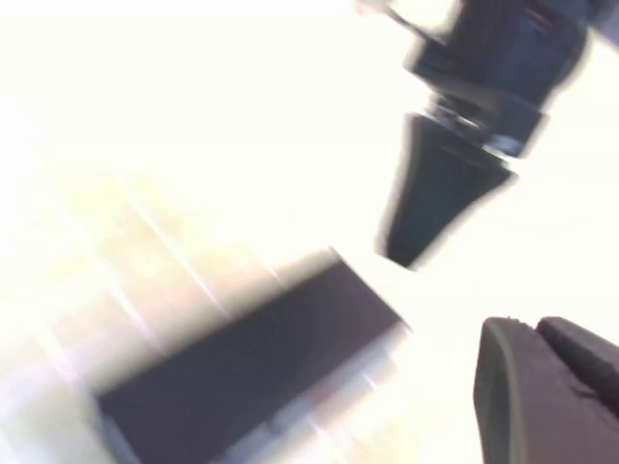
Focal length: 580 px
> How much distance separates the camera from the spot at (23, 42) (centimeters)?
51.1 cm
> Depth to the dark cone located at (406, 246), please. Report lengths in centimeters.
28.9 cm
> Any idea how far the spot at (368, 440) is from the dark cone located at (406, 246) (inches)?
4.3 in
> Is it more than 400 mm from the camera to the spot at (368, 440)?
no
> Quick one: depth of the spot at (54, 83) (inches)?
19.1 in
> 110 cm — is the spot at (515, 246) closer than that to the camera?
yes
